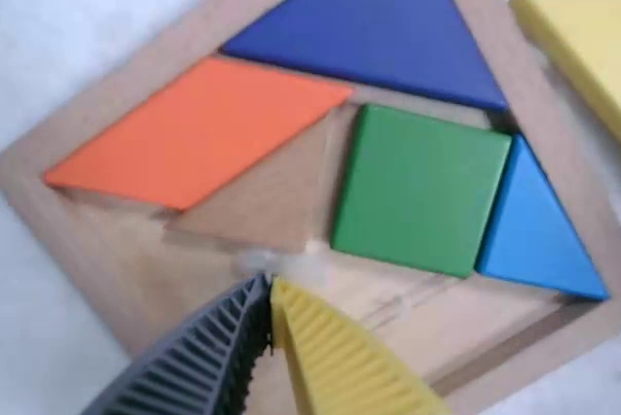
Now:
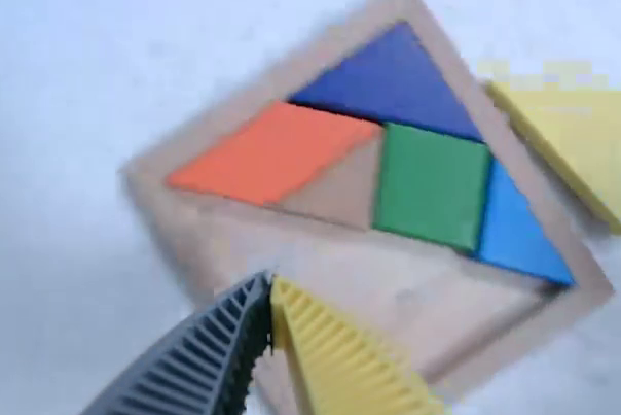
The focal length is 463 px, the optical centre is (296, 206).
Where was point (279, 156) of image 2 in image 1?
[204, 138]
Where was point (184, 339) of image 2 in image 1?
on the gripper
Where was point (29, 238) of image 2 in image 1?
out of view
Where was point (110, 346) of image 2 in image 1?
[24, 384]
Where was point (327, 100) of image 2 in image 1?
[268, 49]
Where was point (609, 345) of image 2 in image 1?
out of view
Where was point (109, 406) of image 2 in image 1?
on the gripper
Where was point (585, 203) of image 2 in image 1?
out of view
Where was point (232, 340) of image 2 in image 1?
on the gripper
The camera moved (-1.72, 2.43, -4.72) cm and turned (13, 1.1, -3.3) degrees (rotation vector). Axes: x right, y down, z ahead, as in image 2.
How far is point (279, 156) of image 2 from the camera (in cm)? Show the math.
Match in image 1: (204, 138)
Lens distortion: small
With the camera's turn undone = (204, 138) rotated by (-13, -1.1, 3.3) degrees = (197, 238)
Shift in x = 197 - 279 = -82 px
Pixels from centre = 197 - 296 = -99 px
Depth = (focal length · move right - pixels from centre · move ahead) / shift = (463 · (-1.72) - (-99) · (-4.72)) / (-82) = (-796.36 - 467.28) / (-82) = -1263.64 / (-82) = 15.4 cm
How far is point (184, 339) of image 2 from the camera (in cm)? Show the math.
Match in image 1: it moves with the camera, so can't triangulate
Depth ≈ 9.9 cm
